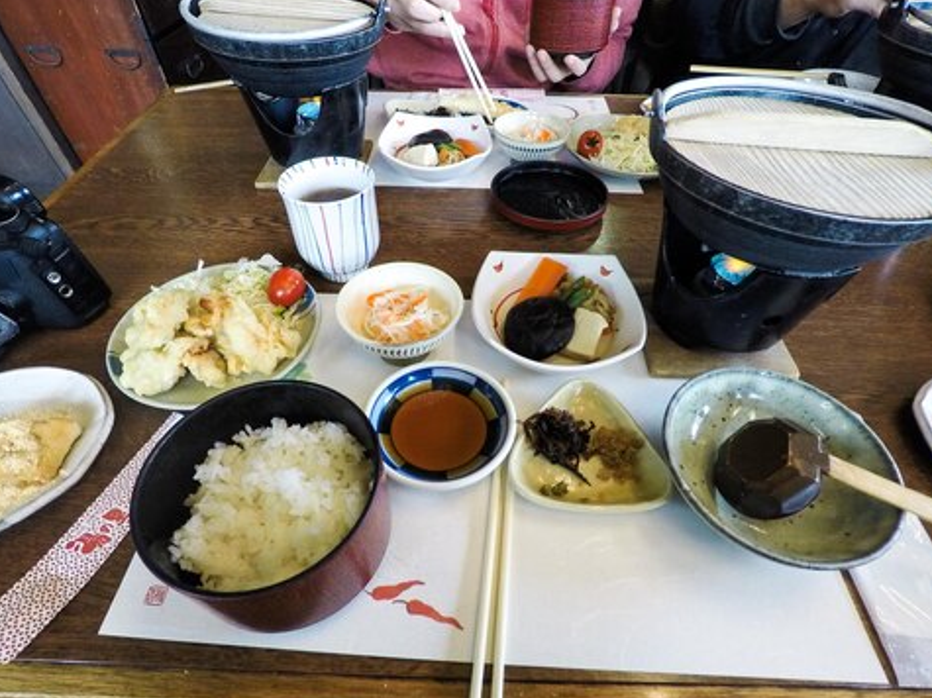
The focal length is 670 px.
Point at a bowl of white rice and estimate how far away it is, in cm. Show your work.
Position in the image: (265, 504)
Endpoints: (134, 542), (381, 471)
Size in pixels = √((381 − 134)² + (542 − 471)²) = 257 px
Real size ≈ 11.9 cm
Distance from the camera = focal length × real size ÷ size in pixels = 670 × 11.9 ÷ 257 = 31.0 cm
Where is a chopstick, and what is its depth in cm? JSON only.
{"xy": [497, 649], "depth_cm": 29.0}
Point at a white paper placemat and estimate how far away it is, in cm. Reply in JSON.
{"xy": [556, 571], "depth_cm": 32.3}
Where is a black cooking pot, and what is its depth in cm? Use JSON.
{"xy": [791, 222], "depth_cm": 29.9}
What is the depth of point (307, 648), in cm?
29.4
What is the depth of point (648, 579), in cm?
32.3
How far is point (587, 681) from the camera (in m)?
0.290
